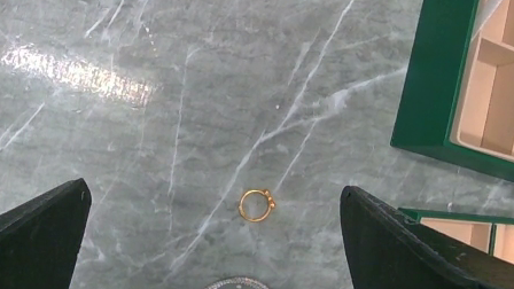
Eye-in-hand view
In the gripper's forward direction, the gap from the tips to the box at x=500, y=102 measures 6.3 inches.
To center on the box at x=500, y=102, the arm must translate right.
